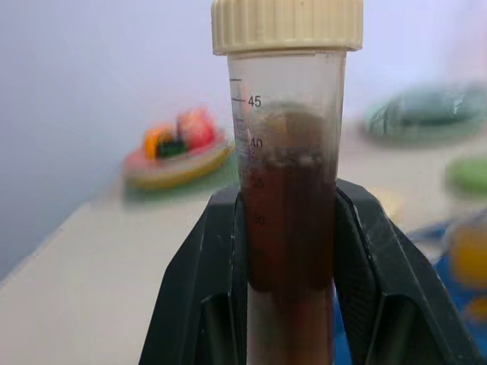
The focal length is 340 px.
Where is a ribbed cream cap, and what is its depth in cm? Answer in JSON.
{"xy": [294, 14], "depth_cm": 6.3}
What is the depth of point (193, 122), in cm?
61.2
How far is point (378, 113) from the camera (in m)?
0.59
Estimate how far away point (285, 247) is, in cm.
7.8
